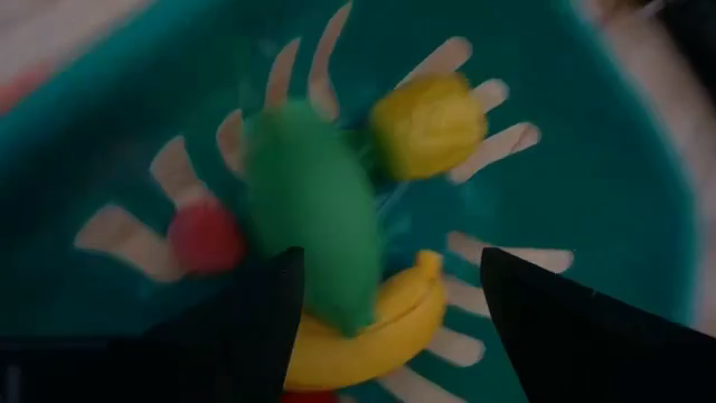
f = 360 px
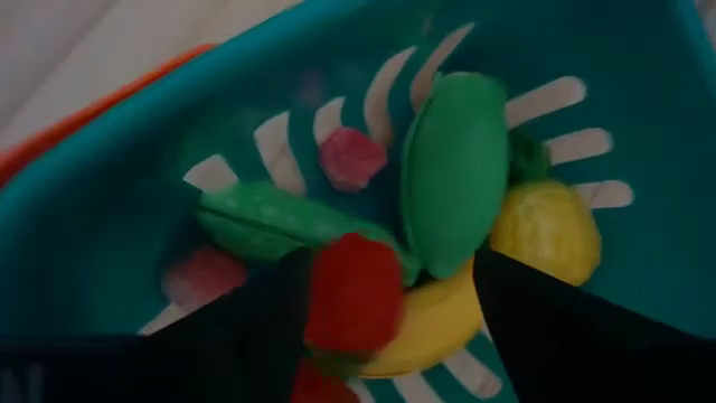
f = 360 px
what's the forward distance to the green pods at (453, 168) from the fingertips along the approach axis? 2.0 inches.
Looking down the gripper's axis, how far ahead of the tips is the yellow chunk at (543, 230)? 2.0 inches.
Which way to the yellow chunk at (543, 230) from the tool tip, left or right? Right.
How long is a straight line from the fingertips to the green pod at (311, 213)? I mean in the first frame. 1.4 inches.
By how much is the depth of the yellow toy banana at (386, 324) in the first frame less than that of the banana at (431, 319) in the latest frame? 0.9 inches.
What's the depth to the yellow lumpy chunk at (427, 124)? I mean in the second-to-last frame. 6.0 inches.
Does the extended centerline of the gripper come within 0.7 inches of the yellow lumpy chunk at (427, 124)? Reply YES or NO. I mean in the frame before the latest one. NO.
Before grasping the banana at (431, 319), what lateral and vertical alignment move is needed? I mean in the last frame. 0.8 inches to the right; 1.7 inches down.
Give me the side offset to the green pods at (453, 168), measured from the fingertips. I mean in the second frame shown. 1.1 inches to the right.
